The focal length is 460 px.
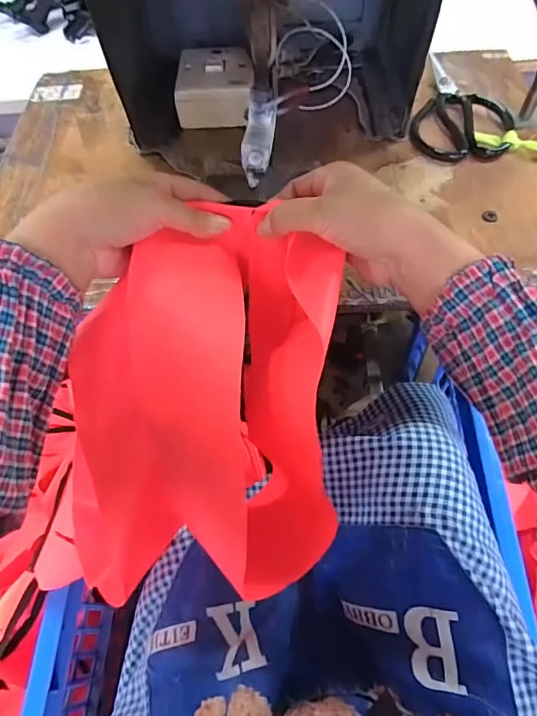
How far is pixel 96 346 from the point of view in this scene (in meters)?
0.321

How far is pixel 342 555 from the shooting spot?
1.467ft

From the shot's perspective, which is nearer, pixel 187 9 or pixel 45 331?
pixel 45 331

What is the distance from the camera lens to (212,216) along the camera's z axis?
13.26 inches

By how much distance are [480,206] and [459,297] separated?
0.697ft

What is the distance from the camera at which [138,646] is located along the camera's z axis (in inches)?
17.43

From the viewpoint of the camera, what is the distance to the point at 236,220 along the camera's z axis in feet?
1.146

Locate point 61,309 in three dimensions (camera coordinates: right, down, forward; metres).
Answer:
(-0.129, -0.030, 0.286)

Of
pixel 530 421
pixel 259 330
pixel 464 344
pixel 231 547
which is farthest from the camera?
pixel 259 330

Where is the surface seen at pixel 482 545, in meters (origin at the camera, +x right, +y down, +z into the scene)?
(0.188, 0.165, 0.402)

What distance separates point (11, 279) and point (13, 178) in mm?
307

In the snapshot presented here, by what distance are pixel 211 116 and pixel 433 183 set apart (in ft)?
0.839

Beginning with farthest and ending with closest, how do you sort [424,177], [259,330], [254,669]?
[424,177]
[254,669]
[259,330]

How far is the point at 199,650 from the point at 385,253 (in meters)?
0.367

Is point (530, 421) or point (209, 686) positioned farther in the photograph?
point (209, 686)

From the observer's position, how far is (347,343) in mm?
1142

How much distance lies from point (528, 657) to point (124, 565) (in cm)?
33.2

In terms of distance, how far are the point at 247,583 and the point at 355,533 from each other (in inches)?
6.20

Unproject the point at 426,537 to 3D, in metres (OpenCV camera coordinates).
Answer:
(0.137, 0.155, 0.395)

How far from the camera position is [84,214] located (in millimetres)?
273

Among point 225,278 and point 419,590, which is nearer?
point 225,278

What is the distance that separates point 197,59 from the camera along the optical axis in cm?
51.0

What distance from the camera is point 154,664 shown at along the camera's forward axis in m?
0.410
